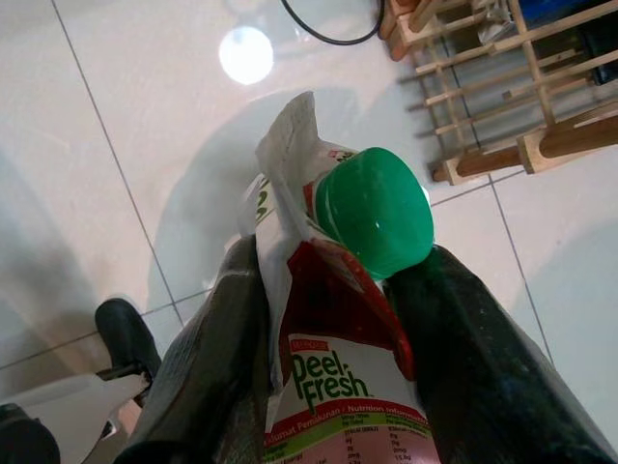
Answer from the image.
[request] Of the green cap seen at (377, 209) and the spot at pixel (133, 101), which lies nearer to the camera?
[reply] The green cap seen at (377, 209)
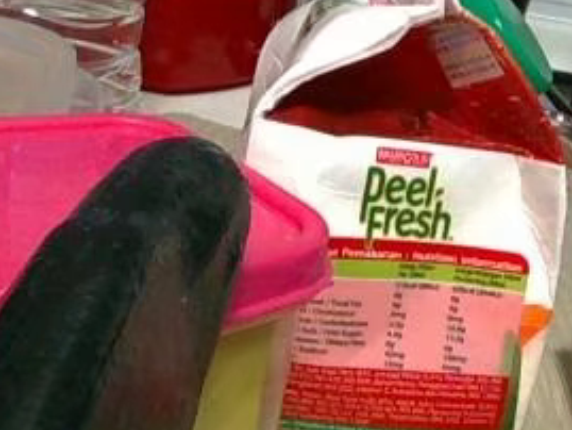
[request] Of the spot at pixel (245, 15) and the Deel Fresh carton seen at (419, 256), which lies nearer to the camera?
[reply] The Deel Fresh carton seen at (419, 256)
